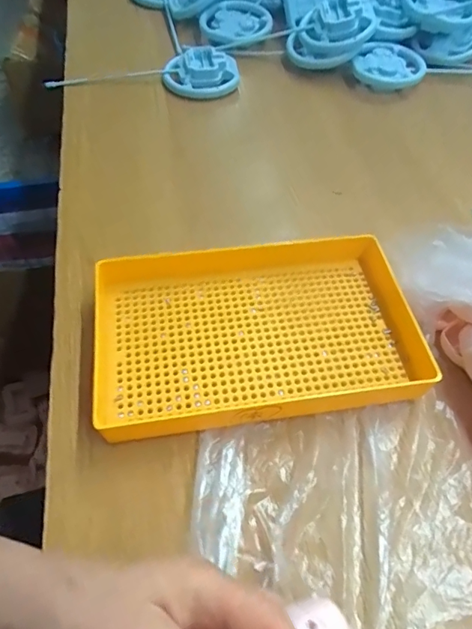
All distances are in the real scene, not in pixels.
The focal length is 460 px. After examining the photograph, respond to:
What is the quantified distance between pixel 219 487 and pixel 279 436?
0.061 m

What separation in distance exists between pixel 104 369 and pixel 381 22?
64.7 centimetres

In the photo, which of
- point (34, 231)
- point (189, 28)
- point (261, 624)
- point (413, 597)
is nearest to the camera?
point (261, 624)

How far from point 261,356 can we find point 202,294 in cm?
7.9

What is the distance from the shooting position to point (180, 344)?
14.50 inches

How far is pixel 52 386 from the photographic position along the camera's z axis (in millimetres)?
352

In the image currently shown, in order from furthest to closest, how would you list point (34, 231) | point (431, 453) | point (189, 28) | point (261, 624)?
point (34, 231), point (189, 28), point (431, 453), point (261, 624)

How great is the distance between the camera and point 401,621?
273 mm

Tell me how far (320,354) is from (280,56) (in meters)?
0.520

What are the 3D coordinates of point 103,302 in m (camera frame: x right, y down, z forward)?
(-0.113, -0.011, 0.390)

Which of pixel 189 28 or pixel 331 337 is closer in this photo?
pixel 331 337

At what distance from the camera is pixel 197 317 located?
1.259ft

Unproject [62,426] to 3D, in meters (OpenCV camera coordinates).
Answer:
(-0.127, 0.082, 0.336)

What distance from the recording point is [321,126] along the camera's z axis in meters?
0.611

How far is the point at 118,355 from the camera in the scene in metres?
0.358

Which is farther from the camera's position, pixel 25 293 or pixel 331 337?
pixel 25 293

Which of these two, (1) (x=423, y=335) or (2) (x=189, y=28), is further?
(2) (x=189, y=28)

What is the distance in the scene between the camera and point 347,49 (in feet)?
2.069

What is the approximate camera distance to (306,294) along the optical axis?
1.326 feet

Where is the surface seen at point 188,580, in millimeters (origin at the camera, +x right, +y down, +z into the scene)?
(-22, 121, 208)

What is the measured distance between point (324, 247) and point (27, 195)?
0.836 meters

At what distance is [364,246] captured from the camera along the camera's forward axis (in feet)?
1.347

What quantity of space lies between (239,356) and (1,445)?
0.630 metres
